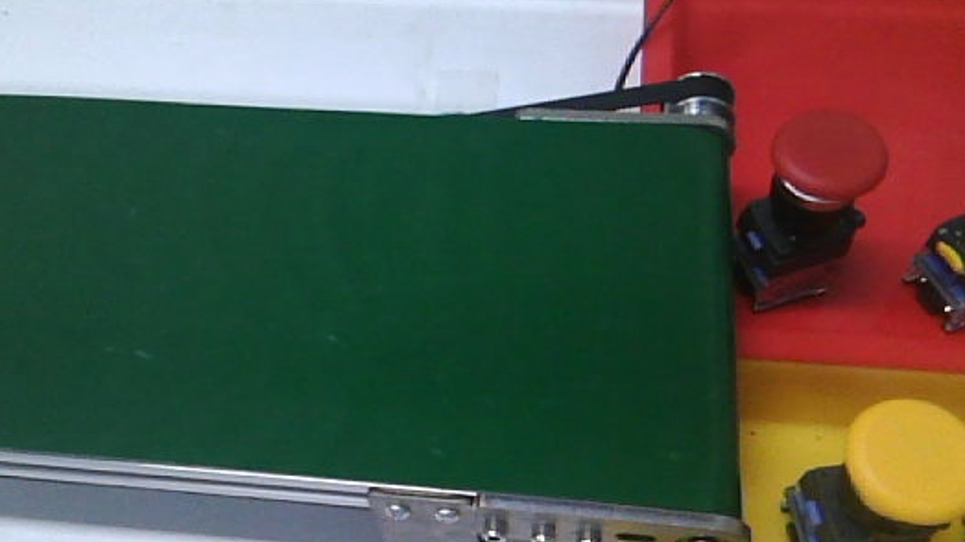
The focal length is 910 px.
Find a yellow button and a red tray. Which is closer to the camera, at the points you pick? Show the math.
Yellow button: pixel (914, 458), depth ≈ 26.2 cm
Red tray: pixel (910, 45), depth ≈ 44.1 cm
Comparison: 26.2 < 44.1
Closer to the camera: yellow button
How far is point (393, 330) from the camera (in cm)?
30.3
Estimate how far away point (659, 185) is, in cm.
32.4
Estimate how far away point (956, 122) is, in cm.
41.7
